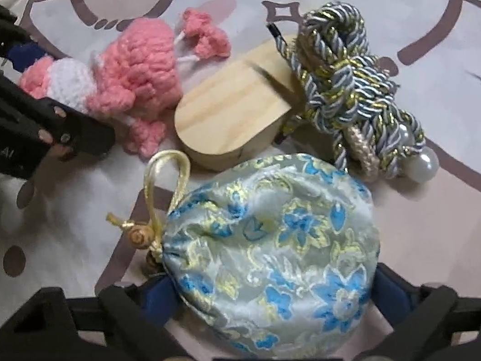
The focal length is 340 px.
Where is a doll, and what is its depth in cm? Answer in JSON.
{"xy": [137, 73], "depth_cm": 14.9}
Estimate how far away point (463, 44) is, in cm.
20.9
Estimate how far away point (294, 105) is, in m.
0.165
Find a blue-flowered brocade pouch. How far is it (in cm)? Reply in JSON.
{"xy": [273, 251], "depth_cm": 12.2}
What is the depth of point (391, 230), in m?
0.170
